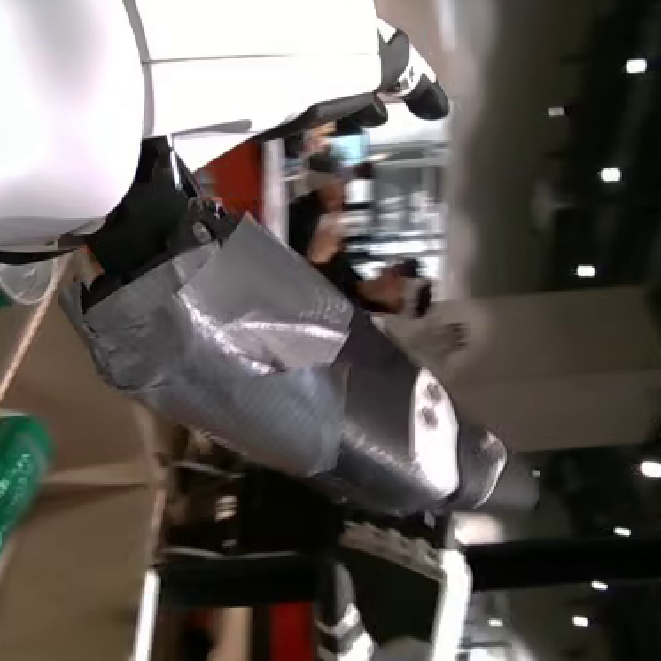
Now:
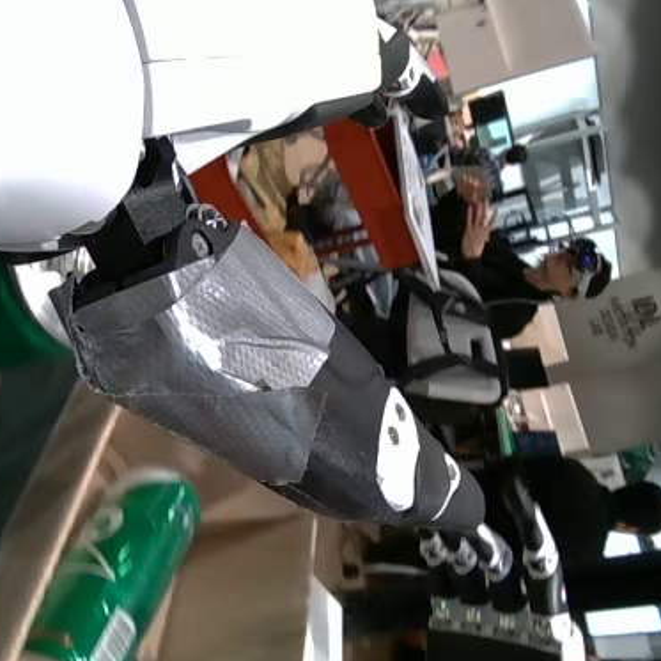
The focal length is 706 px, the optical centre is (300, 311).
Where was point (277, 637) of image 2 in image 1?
[114, 595]
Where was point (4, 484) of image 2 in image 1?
out of view
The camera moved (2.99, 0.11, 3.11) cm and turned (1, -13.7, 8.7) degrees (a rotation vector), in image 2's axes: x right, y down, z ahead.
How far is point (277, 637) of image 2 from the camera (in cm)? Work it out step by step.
Same point in image 1: (114, 595)
Lens distortion: small
With the camera's turn undone = (114, 595) rotated by (-1, 13.7, -8.7) degrees = (330, 614)
Shift in x = 330 - 277 = 53 px
Pixels from centre = 330 - 300 = 30 px
Depth = (focal length · move right - pixels from centre · move ahead) / shift = (706 · 2.99 - 30 · 3.11) / 53 = (2110.94 - 93.3) / 53 = 2017.64 / 53 = 38.1 cm
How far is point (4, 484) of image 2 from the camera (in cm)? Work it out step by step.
Same point in image 1: out of view, so can't triangulate
Depth by eye ≈ 25.6 cm
